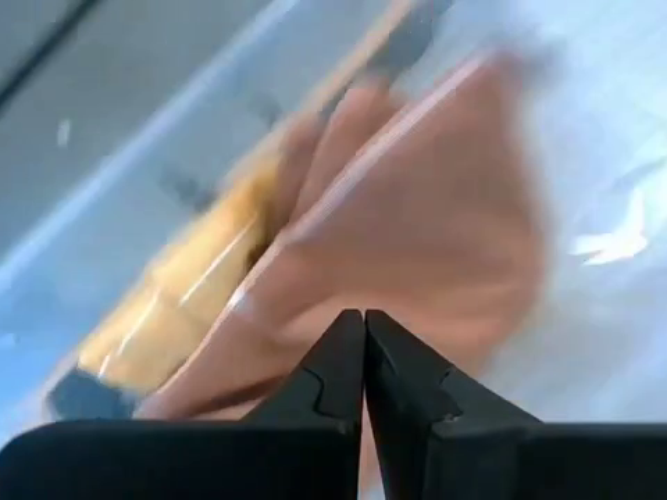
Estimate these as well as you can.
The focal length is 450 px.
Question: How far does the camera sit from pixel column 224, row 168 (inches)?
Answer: Roughly 13 inches.

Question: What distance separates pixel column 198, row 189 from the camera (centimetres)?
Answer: Roughly 33 centimetres.

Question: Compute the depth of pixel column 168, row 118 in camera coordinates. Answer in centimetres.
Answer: Roughly 34 centimetres.

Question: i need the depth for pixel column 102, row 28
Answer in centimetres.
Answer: Roughly 37 centimetres.

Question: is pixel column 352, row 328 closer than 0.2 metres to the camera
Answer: Yes.

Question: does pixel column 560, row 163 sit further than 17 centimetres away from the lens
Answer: Yes.

